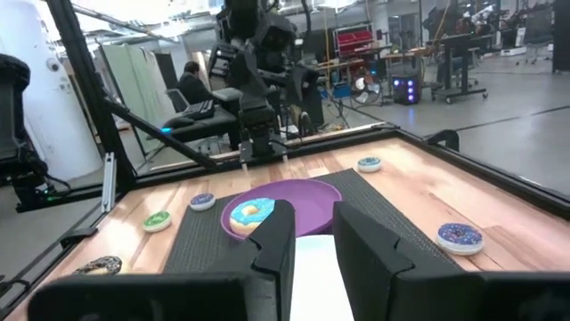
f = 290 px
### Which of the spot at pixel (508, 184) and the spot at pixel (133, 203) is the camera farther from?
spot at pixel (133, 203)

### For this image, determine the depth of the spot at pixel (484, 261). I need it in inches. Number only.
12.5

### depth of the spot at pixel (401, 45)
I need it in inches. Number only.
150.5

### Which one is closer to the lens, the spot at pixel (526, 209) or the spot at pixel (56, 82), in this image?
spot at pixel (526, 209)

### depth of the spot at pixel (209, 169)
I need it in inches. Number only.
30.0

